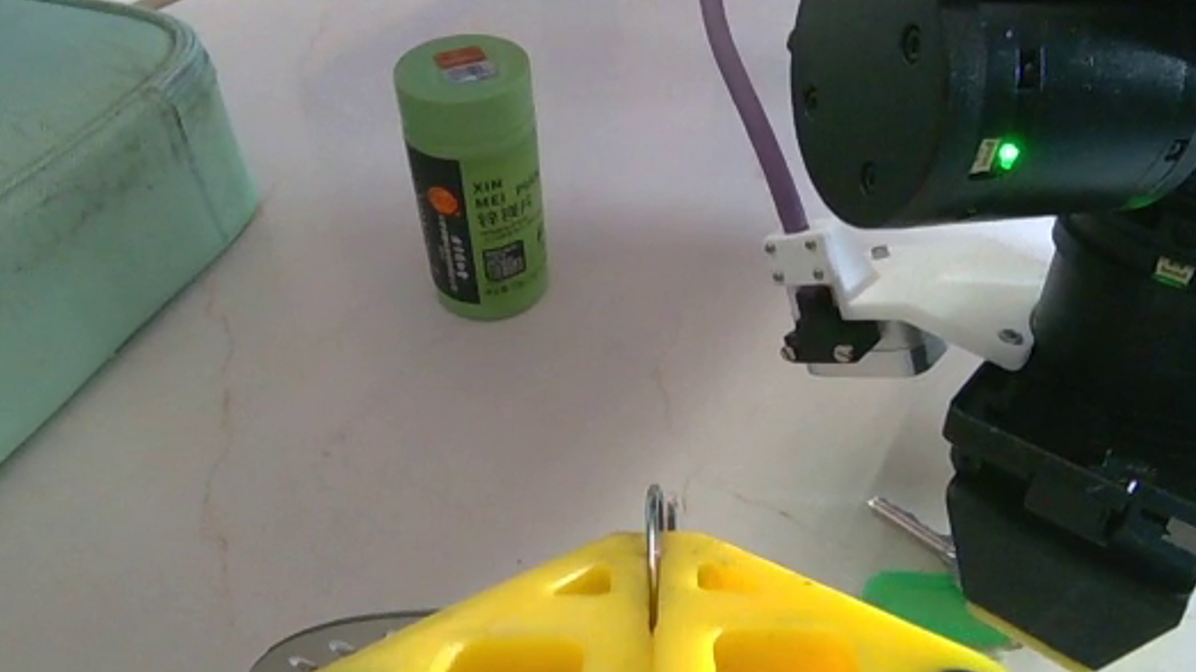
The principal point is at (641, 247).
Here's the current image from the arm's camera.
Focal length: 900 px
Q1. Relative to the camera, what is the 3D location of the green cylinder? Give three values in cm along the axes x forward, y left, z up.
A1. (31.6, 6.2, 5.6)

